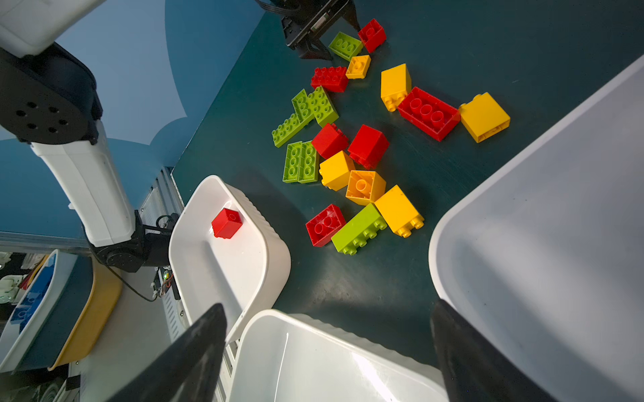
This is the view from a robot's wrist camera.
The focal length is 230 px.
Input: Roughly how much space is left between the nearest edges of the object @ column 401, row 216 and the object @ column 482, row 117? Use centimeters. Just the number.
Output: 8.8
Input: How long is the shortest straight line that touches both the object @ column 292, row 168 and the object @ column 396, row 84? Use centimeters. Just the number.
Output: 14.8
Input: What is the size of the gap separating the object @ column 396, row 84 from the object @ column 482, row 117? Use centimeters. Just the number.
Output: 6.0
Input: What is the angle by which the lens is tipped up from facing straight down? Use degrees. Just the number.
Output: 37
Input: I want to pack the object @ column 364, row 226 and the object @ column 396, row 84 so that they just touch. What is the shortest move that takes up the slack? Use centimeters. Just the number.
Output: 12.5
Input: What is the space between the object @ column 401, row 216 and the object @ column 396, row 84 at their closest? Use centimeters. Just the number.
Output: 10.7
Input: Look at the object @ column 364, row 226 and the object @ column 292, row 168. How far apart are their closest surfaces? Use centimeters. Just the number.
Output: 12.6
